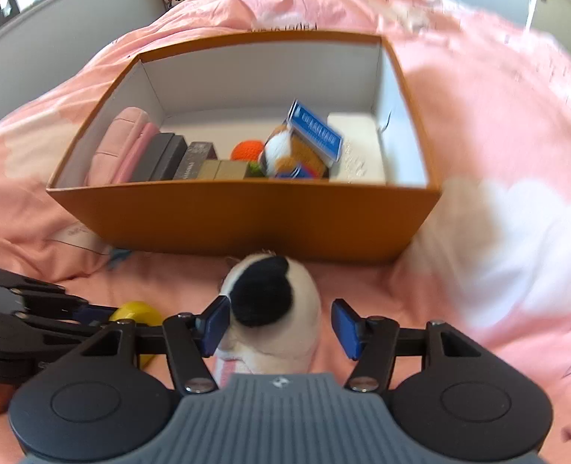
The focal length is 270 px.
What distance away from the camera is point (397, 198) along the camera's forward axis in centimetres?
14.9

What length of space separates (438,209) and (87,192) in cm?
26.3

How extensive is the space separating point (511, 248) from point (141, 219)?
27.1cm

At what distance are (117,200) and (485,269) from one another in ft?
0.862

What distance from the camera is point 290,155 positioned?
0.721ft

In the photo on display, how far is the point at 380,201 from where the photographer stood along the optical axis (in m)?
0.153

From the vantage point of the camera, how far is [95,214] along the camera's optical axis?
7.88 inches

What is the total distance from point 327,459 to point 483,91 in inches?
12.36

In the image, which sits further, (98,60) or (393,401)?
(98,60)

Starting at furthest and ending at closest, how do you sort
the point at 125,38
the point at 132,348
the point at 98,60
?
the point at 125,38
the point at 98,60
the point at 132,348

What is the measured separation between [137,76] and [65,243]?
21.8cm

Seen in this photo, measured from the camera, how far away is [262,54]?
274mm

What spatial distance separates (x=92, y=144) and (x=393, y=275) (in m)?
0.311

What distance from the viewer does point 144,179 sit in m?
0.214

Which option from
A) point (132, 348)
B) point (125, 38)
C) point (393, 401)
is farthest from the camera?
point (125, 38)

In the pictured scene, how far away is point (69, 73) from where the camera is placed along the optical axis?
1002 mm

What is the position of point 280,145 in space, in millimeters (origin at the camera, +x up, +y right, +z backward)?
(72, -4, -225)

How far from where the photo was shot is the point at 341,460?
0.110 feet

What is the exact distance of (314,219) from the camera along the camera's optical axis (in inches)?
7.00

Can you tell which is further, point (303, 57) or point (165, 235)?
point (303, 57)

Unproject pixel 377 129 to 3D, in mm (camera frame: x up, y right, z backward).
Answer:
(118, 105, -293)

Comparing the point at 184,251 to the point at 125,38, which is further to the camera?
the point at 125,38

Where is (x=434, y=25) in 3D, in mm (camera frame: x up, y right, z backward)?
(546, 393, -507)
